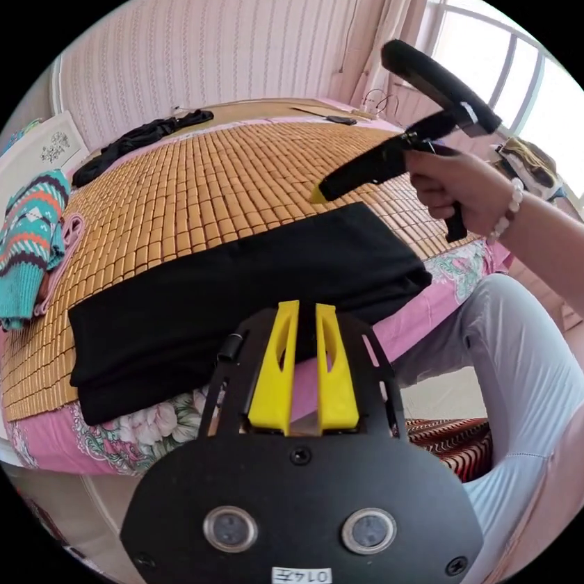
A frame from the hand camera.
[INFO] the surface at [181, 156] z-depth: 53 centimeters
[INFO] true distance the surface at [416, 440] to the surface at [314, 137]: 105 centimeters
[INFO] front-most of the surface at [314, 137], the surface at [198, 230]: The surface at [198, 230]
